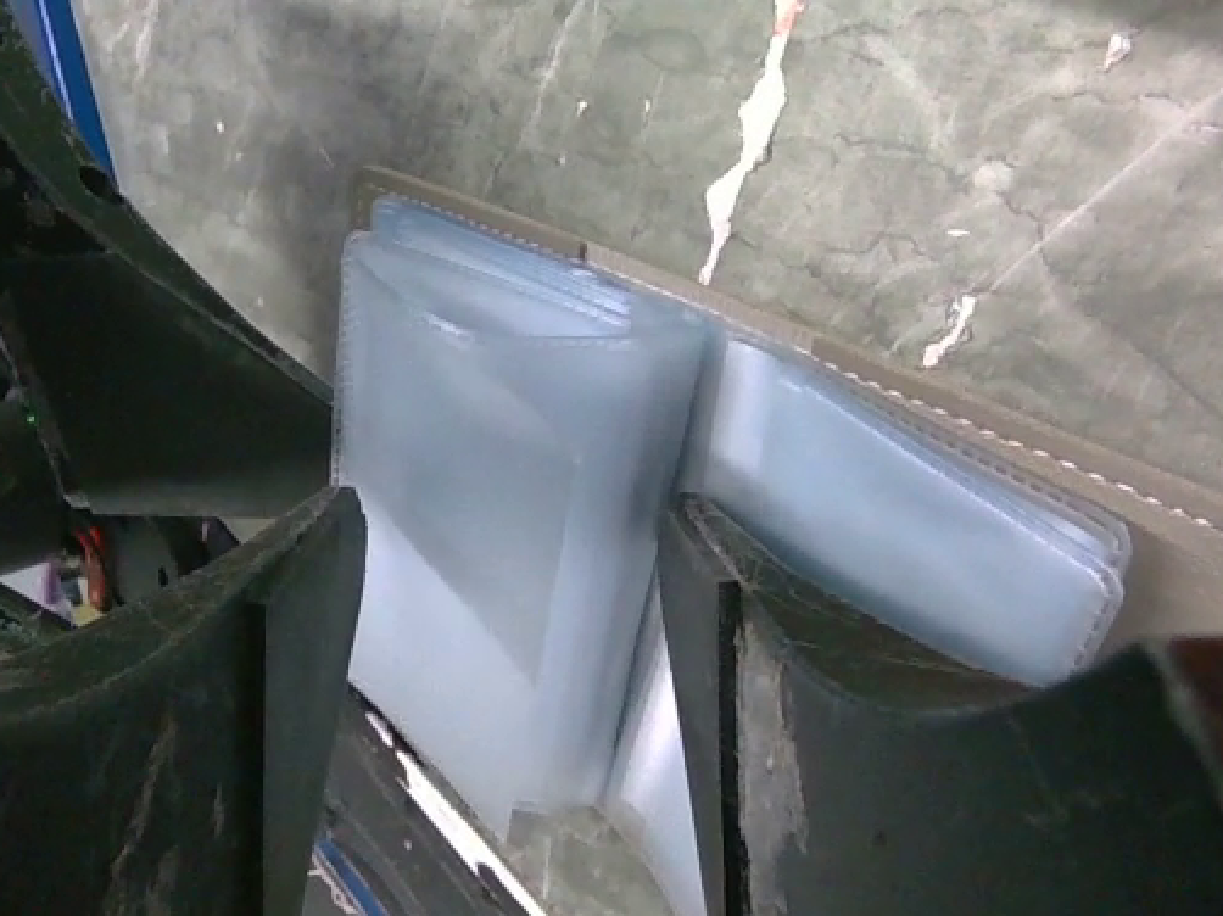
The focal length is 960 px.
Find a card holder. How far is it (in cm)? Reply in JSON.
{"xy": [1002, 571], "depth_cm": 11.4}
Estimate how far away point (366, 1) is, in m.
0.19
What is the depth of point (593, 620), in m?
0.15
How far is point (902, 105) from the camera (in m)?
0.12
